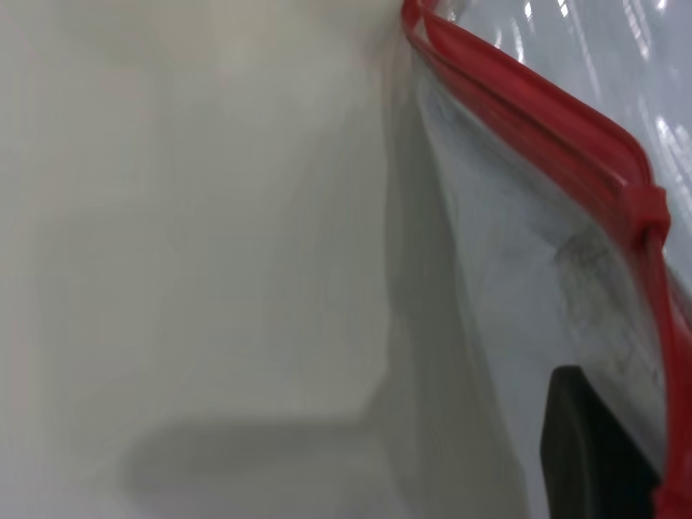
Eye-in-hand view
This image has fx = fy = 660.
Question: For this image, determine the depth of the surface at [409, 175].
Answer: 24.9 cm

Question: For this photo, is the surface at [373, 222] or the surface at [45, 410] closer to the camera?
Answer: the surface at [45, 410]

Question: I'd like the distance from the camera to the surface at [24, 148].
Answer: 23.1 cm

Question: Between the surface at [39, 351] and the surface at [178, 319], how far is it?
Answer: 4.3 cm

